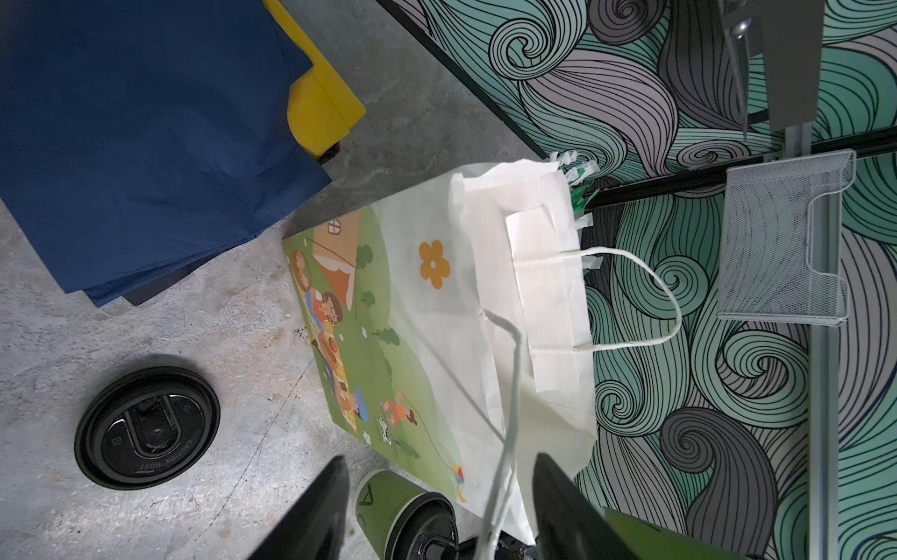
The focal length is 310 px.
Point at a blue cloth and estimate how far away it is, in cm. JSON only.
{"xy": [154, 162], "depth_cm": 21.9}
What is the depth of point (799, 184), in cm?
54.8
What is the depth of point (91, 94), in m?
0.206
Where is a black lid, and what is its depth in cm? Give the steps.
Pixel: (147, 426)
Endpoints: (118, 380), (173, 476)
Apparent size = √((173 − 118)² + (476 − 380)²) = 111 px
Physical size ≈ 8.6 cm
Distance = focal length × physical size / apparent size = 310 × 8.6 / 111 = 24.0 cm
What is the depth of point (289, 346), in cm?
34.8
